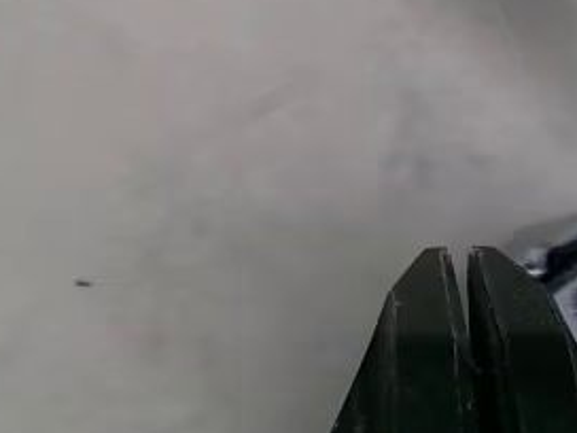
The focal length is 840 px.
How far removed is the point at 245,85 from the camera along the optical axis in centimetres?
12.1

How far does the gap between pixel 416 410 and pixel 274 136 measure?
0.059 m

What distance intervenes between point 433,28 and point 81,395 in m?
0.074

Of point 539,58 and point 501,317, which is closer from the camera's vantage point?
point 501,317

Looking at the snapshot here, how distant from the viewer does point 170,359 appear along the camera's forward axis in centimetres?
11.0

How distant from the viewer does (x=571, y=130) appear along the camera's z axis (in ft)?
0.431

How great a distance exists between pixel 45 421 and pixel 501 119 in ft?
0.255

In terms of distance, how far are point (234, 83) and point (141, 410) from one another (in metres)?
0.046

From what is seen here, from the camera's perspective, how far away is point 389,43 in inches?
5.03

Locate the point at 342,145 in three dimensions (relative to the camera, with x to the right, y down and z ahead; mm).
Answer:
(8, -11, 123)

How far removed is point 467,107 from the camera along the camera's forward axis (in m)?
0.128

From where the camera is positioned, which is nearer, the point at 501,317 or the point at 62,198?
the point at 501,317

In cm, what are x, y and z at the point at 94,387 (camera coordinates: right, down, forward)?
(-2.4, 2.1, 10.8)

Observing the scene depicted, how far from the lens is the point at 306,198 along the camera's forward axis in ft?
0.392

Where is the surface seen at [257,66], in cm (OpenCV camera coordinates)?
(-0.4, -2.2, 12.3)

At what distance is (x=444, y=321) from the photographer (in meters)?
0.080

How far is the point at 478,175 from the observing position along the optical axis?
0.126m

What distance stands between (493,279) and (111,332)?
50mm

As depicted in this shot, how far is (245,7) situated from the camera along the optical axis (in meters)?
0.124
